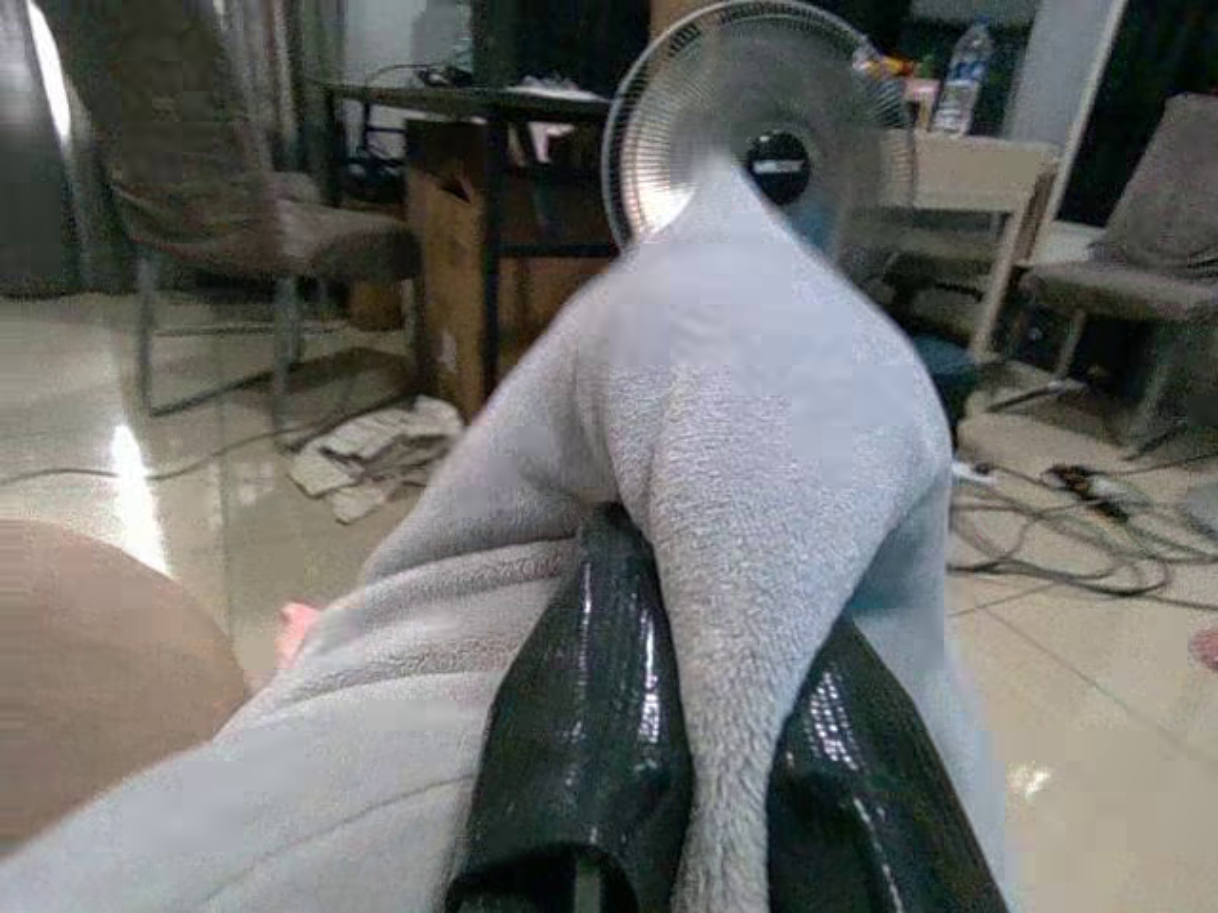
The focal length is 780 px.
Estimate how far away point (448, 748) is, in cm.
8.0
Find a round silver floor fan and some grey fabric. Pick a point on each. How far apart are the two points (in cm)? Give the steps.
Round silver floor fan: pixel (767, 86), depth ≈ 101.5 cm
Grey fabric: pixel (716, 388), depth ≈ 8.1 cm
Gap in the image plane ≈ 51.6 cm
Depth gap = 101.5 − 8.1 = 93.4 cm
Total distance = √(gap in the image plane² + depth gap²) = √(51.6² + 93.4²) = 106.7 cm
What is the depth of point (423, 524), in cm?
12.8
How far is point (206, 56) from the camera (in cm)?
114.9
